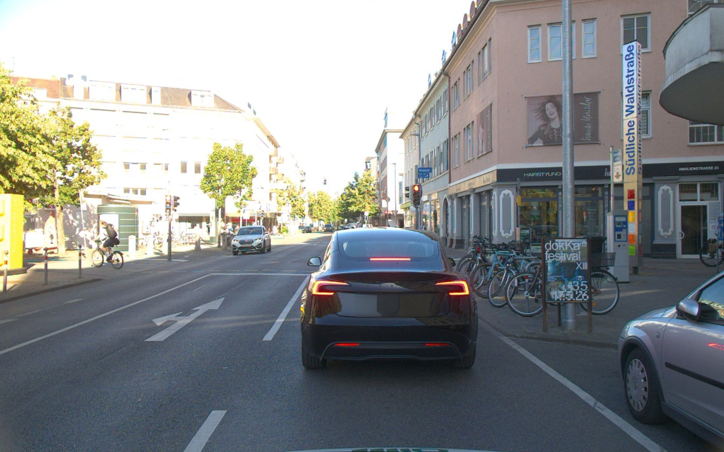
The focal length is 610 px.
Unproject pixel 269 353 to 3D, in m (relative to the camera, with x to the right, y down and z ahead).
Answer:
(-1.18, 1.50, 7.28)

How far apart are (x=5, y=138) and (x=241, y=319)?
14728mm

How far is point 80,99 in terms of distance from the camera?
77.0 m

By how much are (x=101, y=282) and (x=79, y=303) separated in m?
5.41

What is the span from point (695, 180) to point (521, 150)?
7.10 metres

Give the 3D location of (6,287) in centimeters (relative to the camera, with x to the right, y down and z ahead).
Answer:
(-939, 162, 1583)

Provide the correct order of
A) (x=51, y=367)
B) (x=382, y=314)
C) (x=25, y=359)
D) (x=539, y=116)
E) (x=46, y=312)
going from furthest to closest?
(x=539, y=116), (x=46, y=312), (x=25, y=359), (x=51, y=367), (x=382, y=314)

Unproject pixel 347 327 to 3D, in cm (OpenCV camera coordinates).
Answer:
(-19, 95, 572)

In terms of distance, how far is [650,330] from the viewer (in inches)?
190

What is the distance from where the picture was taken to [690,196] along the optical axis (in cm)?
2534

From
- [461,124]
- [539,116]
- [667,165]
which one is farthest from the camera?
[461,124]

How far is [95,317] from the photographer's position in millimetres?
10518

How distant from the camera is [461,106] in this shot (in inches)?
1415

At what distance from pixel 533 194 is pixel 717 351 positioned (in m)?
29.5

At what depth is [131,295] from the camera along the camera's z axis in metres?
13.9

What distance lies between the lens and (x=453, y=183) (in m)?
38.3

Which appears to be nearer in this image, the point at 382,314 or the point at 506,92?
the point at 382,314

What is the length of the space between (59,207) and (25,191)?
1983cm

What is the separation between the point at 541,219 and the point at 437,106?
15.3 meters

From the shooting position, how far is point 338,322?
5739 millimetres

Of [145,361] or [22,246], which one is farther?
[22,246]

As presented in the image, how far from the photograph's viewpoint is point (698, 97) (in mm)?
11460

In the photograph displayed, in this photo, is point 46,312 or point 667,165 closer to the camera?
point 46,312
